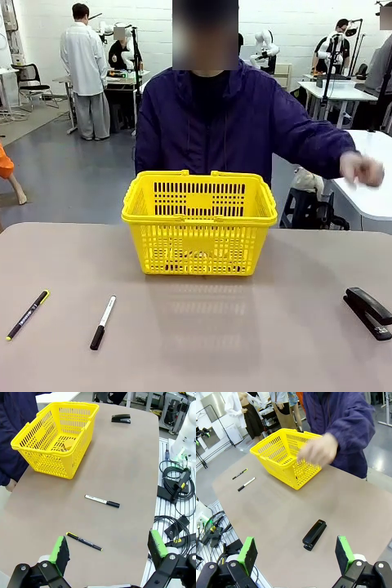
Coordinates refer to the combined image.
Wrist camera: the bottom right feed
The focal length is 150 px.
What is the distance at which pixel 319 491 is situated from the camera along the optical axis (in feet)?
2.24

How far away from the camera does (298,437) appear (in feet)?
2.58

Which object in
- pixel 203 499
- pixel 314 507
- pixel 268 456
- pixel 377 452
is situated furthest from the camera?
pixel 203 499

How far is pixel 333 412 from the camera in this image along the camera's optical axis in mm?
681

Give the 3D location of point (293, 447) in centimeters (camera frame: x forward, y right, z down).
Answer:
(88.1, -0.4, -25.8)

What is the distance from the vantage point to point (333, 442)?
0.44 meters

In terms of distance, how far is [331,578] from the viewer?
1.348 feet

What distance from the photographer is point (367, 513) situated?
0.53 meters

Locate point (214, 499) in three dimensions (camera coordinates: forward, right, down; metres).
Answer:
(2.468, -1.465, 0.163)

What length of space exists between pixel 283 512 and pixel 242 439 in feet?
13.02

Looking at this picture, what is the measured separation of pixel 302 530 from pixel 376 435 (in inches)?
107.41

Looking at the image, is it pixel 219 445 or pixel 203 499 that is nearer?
pixel 203 499

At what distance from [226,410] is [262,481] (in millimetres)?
1791

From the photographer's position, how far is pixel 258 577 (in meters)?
0.62

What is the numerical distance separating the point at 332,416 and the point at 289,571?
742mm

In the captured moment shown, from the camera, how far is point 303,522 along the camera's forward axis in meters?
0.59

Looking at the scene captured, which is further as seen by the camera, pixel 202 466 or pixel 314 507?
pixel 202 466

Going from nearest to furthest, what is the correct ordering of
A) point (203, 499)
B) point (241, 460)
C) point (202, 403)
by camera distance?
point (241, 460) < point (203, 499) < point (202, 403)

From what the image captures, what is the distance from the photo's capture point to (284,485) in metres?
0.78

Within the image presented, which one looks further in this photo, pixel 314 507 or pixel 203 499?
pixel 203 499

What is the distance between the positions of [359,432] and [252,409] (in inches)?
85.57

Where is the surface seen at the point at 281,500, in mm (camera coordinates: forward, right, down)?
(717, -60, 50)

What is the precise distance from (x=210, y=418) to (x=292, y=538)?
4214mm
